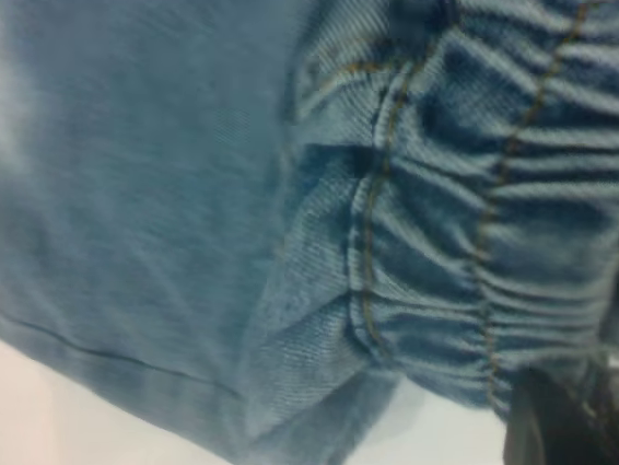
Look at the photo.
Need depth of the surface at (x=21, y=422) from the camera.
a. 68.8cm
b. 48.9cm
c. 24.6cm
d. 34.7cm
d. 34.7cm
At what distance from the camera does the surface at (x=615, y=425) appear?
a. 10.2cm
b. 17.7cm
a. 10.2cm
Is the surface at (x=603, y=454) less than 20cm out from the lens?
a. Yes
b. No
a. Yes
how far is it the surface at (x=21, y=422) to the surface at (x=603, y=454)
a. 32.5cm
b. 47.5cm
a. 32.5cm
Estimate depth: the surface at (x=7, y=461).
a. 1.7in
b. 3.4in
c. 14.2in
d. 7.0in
c. 14.2in
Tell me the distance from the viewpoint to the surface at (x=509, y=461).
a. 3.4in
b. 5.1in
b. 5.1in
